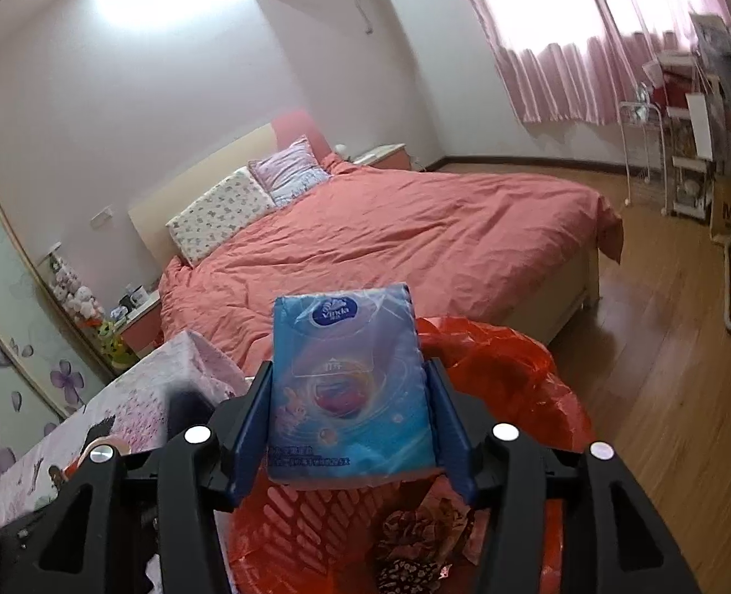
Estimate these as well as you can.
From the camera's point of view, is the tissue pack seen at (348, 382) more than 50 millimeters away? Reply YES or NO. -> YES
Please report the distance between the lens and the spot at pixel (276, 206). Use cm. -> 201.6
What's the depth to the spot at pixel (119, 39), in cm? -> 135.6
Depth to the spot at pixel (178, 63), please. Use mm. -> 1660
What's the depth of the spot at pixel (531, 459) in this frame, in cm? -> 6.5
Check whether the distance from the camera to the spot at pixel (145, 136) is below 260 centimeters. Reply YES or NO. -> YES
